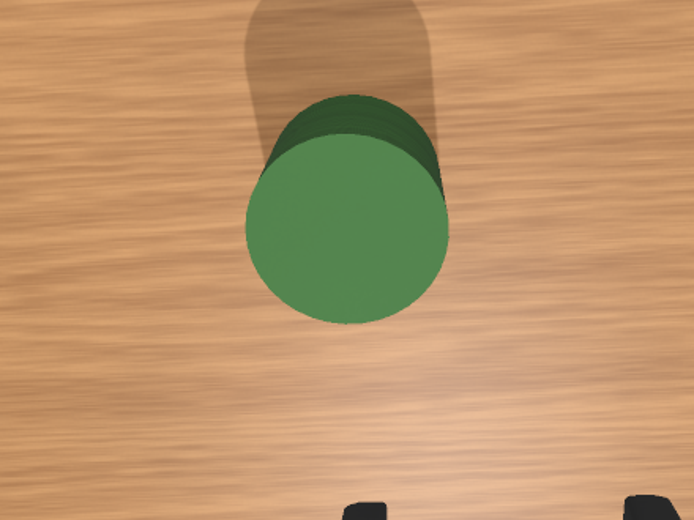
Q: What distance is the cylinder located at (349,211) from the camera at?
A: 16.3 cm.
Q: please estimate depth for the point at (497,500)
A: 22.8 cm.
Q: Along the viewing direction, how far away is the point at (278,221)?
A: 16.4 cm.
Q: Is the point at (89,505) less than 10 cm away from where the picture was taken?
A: No.
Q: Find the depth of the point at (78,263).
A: 20.7 cm.
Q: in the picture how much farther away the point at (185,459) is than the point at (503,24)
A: 4.7 cm.
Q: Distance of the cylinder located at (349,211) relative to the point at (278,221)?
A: 1.4 cm.
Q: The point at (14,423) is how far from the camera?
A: 22.6 cm.
